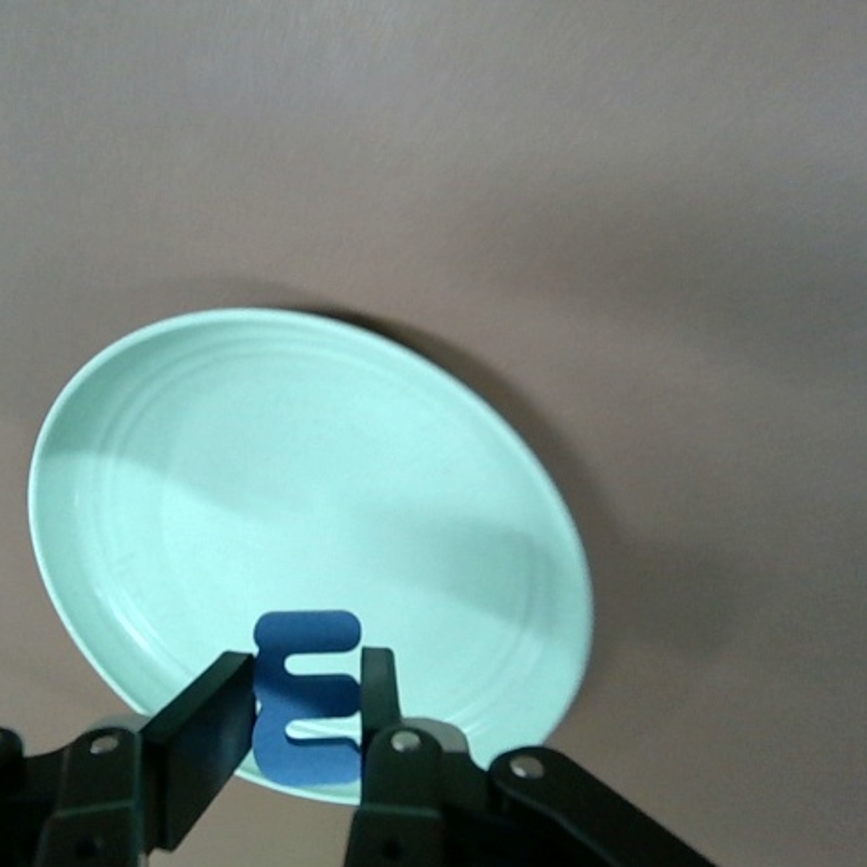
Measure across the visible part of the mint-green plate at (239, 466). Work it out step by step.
Actual size ≈ 18.9 cm
Opposite edges: (30, 483), (585, 569)
Size in pixels = √((585 − 30)² + (569 − 483)²) = 562 px
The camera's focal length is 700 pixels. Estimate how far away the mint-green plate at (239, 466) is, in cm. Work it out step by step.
Distance from the camera = focal length × actual size / size in pixels = 700 × 18.9 / 562 = 23.5 cm
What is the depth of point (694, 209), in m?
0.180
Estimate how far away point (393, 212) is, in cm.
20.2
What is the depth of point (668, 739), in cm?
25.2
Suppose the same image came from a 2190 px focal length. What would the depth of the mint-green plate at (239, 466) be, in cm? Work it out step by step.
Distance from the camera = focal length × actual size / size in pixels = 2190 × 18.9 / 562 = 73.6 cm
